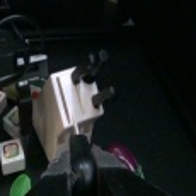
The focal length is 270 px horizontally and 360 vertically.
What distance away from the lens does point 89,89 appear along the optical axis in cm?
44.2

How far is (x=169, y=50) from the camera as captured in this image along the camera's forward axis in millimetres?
697

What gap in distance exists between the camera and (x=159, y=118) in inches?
25.05

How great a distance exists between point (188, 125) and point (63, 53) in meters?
0.338

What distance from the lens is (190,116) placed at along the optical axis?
62.5 centimetres

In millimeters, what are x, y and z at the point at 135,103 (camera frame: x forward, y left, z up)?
(655, -88, -10)

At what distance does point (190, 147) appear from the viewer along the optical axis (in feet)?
1.960

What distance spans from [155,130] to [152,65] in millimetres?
179

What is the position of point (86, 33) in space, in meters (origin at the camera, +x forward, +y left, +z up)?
(0.775, 0.035, 0.136)

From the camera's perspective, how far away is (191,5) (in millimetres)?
623

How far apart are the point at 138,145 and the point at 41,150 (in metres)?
0.204

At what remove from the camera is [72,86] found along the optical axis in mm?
435

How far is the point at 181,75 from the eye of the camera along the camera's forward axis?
65.9 cm

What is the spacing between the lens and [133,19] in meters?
0.862

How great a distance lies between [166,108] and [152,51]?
14.7 cm

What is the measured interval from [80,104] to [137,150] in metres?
0.185

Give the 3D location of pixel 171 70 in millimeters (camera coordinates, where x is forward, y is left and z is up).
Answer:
(693, -180, 49)
